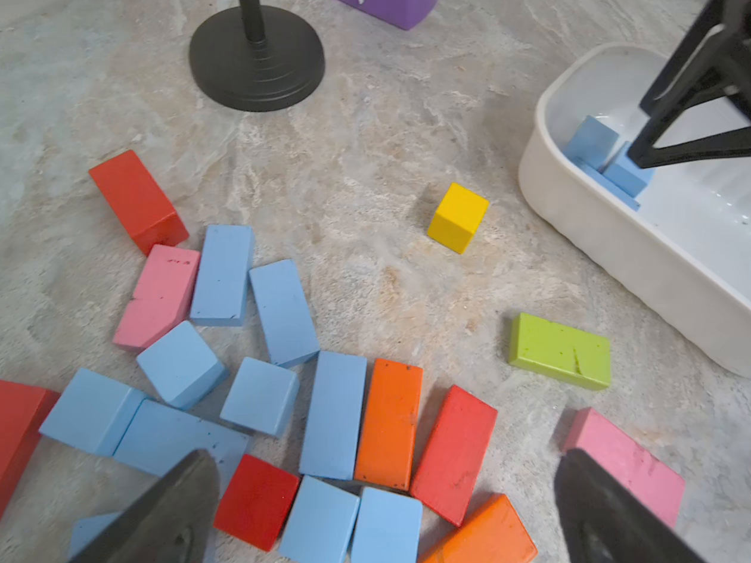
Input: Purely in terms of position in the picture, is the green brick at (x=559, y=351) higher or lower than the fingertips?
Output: In the picture, the green brick at (x=559, y=351) appears higher than the fingertips.
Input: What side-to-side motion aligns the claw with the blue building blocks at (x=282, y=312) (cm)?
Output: It's 6.2 centimetres left.
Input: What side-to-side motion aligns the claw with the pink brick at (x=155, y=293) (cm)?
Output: It's 13.4 centimetres left.
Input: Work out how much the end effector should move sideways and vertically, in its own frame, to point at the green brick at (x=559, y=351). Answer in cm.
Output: The alignment correction needed for the green brick at (x=559, y=351) in the gripper's frame is 10.3 centimetres right and 8.1 centimetres down.
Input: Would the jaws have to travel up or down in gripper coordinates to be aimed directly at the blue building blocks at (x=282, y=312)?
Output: Move the gripper down.
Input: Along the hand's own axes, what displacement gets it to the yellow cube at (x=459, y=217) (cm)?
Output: It's 4.6 centimetres right, 2.1 centimetres down and 17.7 centimetres forward in the gripper's frame.
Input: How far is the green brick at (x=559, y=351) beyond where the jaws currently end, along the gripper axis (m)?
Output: 0.124 metres more.
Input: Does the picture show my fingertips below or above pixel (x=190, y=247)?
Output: The fingertips appear below pixel (x=190, y=247) in the picture.
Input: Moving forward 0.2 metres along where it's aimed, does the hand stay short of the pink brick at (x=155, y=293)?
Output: No.
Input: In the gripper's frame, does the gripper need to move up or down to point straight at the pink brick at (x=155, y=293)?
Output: To aim directly at the pink brick at (x=155, y=293), the end effector must shift, in its own frame, down.
